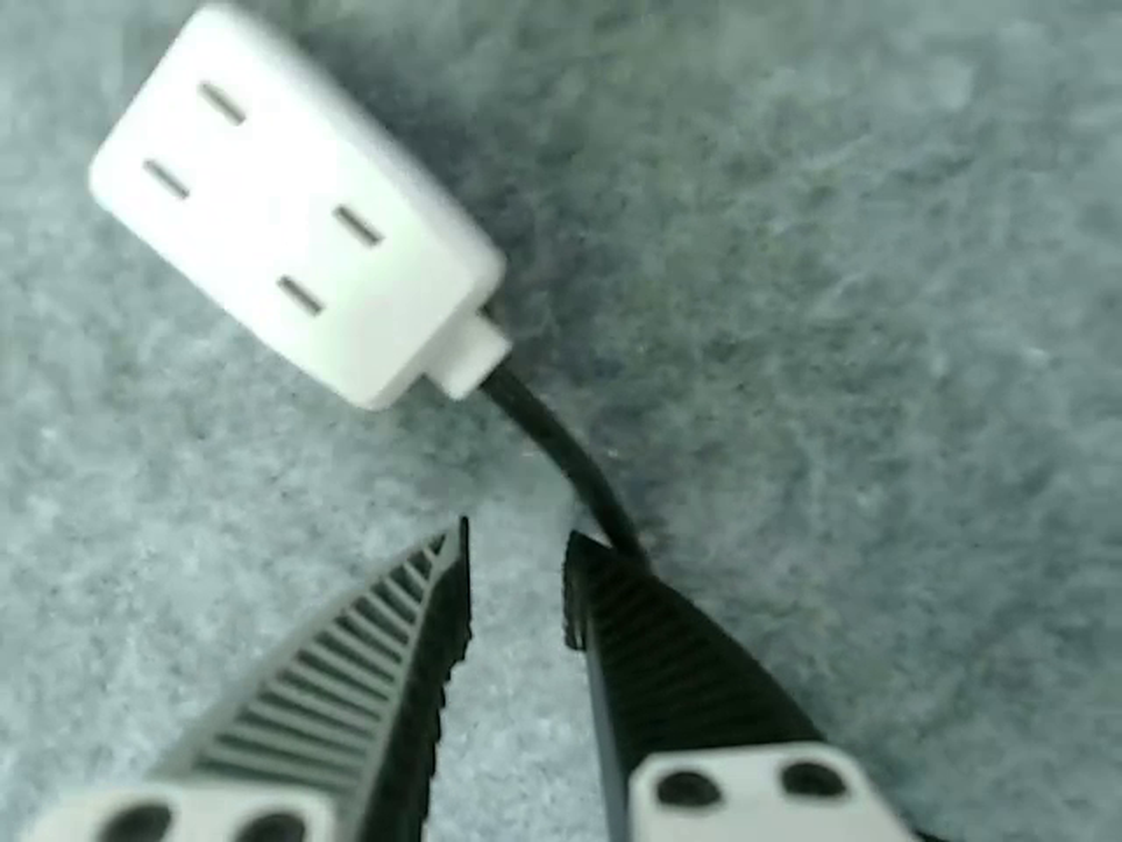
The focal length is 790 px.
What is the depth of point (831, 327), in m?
0.111
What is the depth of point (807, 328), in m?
0.111
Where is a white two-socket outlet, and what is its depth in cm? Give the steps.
Location: (242, 165)
Endpoints: (237, 317), (390, 137)
Apparent size = √((390 - 237)² + (317 - 137)²) = 236 px
Actual size ≈ 2.9 cm
Distance = focal length × actual size / apparent size = 790 × 2.9 / 236 = 9.7 cm
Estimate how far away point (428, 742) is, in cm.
9.6
